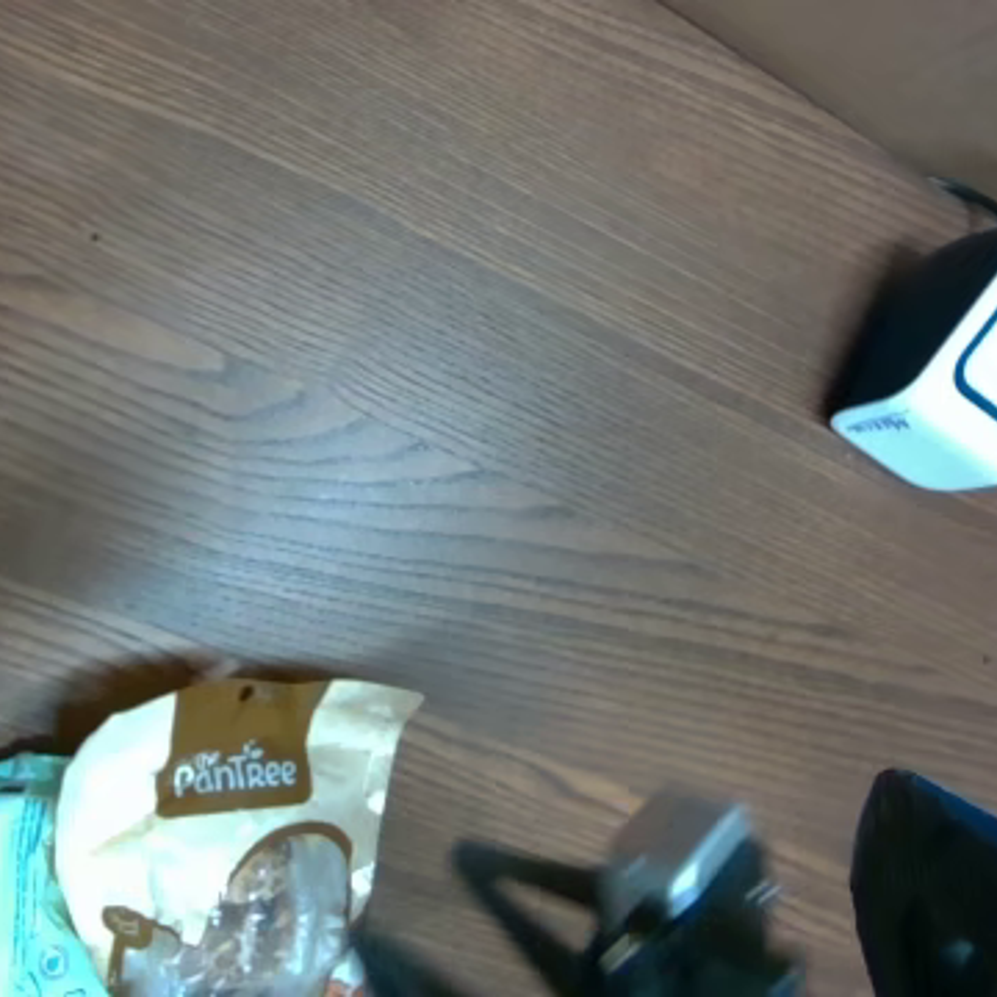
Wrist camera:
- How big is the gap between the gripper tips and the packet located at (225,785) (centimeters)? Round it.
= 30
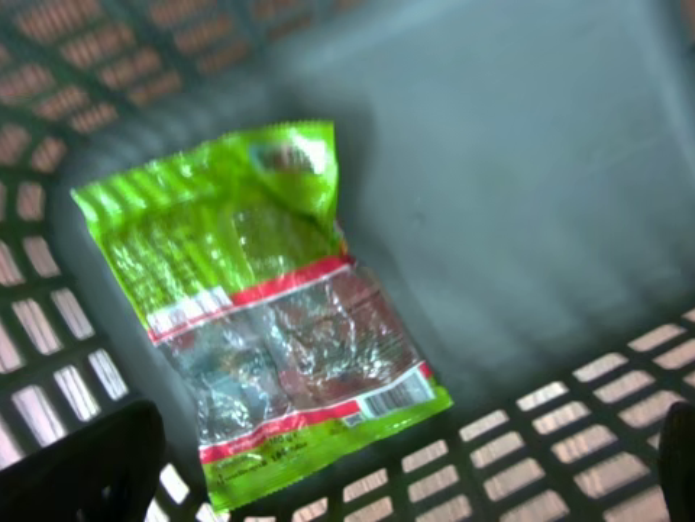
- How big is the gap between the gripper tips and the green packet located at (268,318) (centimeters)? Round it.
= 16
